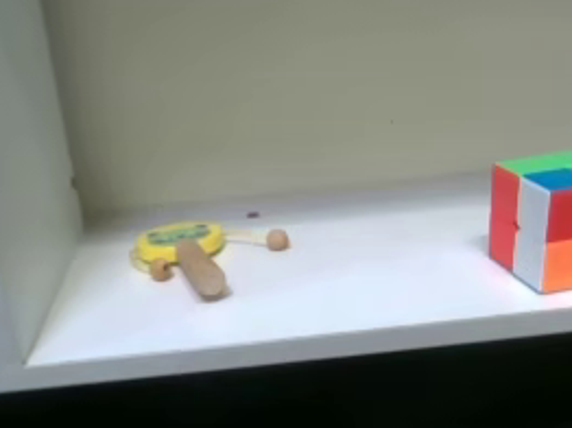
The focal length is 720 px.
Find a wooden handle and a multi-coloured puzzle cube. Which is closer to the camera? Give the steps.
Wooden handle: at (204, 274), depth ≈ 36.9 cm
Multi-coloured puzzle cube: at (568, 212), depth ≈ 30.8 cm
Comparison: 30.8 < 36.9
Closer: multi-coloured puzzle cube
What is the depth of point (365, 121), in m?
0.457
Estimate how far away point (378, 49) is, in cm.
43.8
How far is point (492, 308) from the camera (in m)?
0.320
